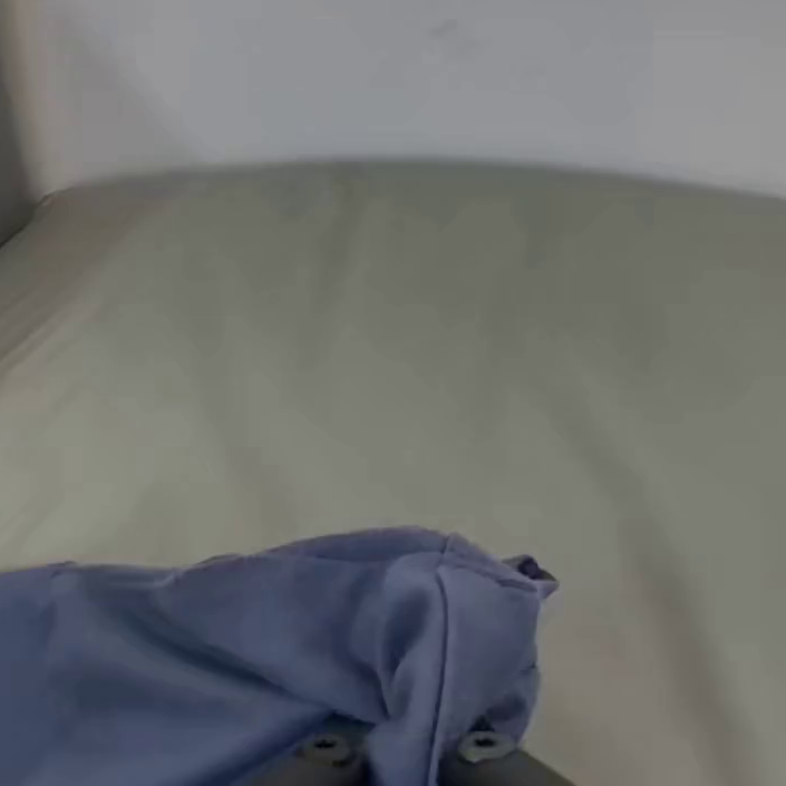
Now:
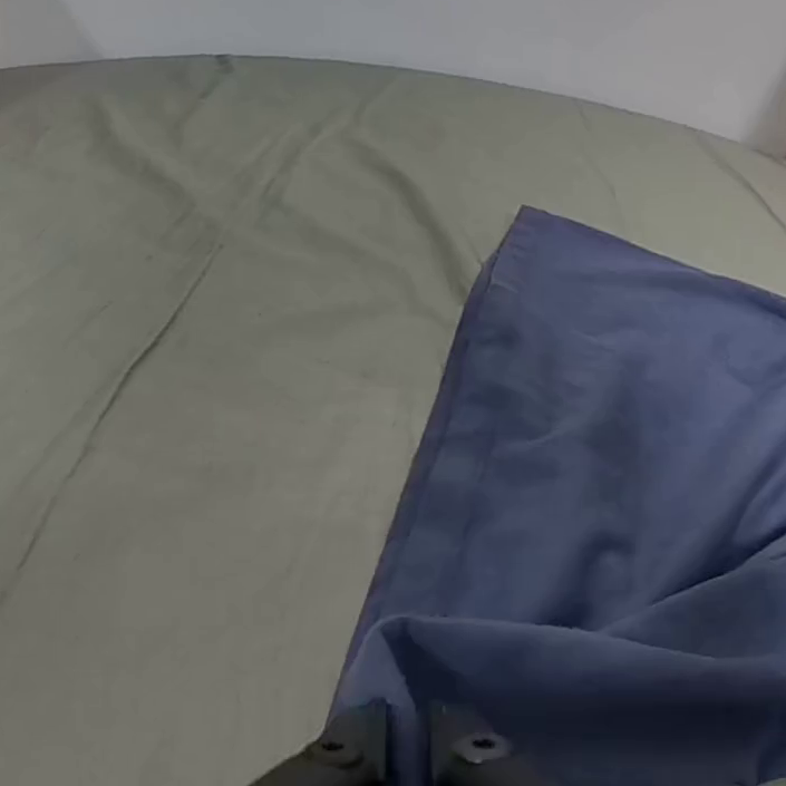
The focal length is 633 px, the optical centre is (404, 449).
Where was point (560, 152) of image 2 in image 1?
[765, 340]
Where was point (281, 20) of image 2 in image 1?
[402, 111]
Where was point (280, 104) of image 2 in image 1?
[421, 279]
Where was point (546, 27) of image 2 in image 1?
[713, 105]
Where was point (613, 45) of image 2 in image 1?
out of view
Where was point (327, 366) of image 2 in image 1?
out of view
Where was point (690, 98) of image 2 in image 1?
out of view
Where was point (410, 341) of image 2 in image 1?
out of view
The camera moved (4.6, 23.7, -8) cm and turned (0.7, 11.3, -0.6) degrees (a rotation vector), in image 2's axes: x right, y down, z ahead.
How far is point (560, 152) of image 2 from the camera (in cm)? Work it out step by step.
In image 1: (765, 340)
Lens distortion: too large to triangulate
Depth: about 62.8 cm
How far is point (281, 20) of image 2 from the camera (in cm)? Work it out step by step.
In image 1: (402, 111)
Lens distortion: too large to triangulate
Depth: about 85.4 cm
